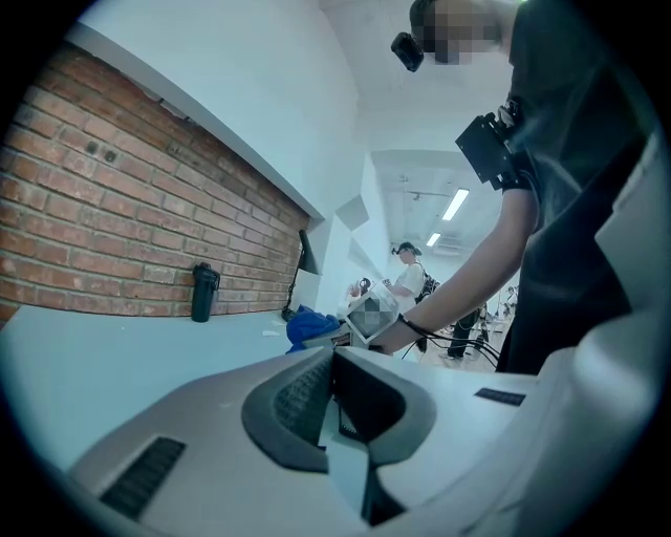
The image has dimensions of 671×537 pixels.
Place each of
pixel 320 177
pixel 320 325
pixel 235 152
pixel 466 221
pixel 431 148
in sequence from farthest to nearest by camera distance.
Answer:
pixel 466 221 > pixel 431 148 > pixel 320 177 > pixel 235 152 > pixel 320 325

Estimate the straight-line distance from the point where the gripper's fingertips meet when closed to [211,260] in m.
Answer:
0.67

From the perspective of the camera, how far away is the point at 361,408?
0.07 meters

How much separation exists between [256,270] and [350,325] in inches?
26.63

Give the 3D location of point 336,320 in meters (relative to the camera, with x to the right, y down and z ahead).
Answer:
(0.001, 0.113, 0.325)

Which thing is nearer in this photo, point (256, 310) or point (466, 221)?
point (256, 310)

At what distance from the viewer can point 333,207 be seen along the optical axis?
110.7 cm

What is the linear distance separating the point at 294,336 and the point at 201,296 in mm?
426

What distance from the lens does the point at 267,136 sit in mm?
521

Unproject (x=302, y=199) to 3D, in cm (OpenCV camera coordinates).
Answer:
(-18.9, -38.6, 85.7)

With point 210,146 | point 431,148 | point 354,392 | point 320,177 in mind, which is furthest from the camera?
point 431,148

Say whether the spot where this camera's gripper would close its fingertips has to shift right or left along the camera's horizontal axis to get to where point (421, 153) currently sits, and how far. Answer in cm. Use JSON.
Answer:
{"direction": "right", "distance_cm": 78.3}

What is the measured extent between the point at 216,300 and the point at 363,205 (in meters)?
1.15

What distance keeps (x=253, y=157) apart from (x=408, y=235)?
5.43 m

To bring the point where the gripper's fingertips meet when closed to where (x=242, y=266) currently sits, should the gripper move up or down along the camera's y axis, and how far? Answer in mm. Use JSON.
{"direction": "up", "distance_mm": 54}

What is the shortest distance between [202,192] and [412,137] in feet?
5.53

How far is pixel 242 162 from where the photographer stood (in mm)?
570

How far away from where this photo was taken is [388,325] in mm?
232

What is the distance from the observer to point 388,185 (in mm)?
3304

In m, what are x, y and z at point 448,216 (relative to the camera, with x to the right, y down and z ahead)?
(3.118, -1.403, 3.749)

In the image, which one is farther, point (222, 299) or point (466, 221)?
point (466, 221)

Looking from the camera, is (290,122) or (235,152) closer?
(235,152)

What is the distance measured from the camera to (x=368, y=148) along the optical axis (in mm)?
1270

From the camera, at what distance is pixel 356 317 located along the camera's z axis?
0.814 feet

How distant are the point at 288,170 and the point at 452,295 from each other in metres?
0.80

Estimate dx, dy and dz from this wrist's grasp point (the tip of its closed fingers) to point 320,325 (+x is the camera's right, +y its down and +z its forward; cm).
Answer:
(-3.9, 6.5, 19.8)

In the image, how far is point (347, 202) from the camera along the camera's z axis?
109.1cm
